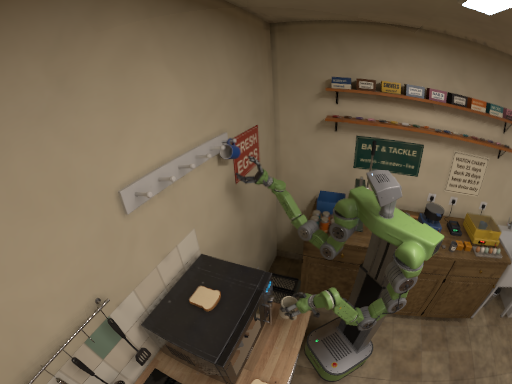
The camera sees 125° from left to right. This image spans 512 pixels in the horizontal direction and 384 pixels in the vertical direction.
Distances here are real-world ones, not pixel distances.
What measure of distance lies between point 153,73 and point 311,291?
2046 millimetres

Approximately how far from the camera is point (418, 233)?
0.757 meters

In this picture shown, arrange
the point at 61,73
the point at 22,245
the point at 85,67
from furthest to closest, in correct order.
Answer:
the point at 85,67 > the point at 61,73 > the point at 22,245

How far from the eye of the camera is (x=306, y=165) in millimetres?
2149

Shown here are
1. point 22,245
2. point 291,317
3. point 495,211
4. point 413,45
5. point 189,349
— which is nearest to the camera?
point 22,245

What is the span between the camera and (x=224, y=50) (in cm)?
113.8

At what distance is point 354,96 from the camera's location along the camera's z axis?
169.9 centimetres

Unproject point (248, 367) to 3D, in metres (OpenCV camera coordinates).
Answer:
(-0.034, 0.788, 0.854)

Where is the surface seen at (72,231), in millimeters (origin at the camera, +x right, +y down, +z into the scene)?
(-534, 115, 534)

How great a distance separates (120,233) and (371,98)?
1.914m

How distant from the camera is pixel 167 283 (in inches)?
38.34

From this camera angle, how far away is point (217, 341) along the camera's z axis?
0.721 m

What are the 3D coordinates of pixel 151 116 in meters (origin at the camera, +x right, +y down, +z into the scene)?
(-0.385, -0.278, 0.779)

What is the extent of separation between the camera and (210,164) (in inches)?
47.59

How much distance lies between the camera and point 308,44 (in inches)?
64.37

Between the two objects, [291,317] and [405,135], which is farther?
[405,135]

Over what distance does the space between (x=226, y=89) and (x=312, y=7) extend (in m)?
0.829

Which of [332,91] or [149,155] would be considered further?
[332,91]

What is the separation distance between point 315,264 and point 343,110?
1295 millimetres

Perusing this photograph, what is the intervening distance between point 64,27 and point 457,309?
10.119 ft

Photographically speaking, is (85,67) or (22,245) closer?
(22,245)

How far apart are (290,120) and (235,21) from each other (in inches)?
40.38

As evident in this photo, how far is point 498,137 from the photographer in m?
1.243
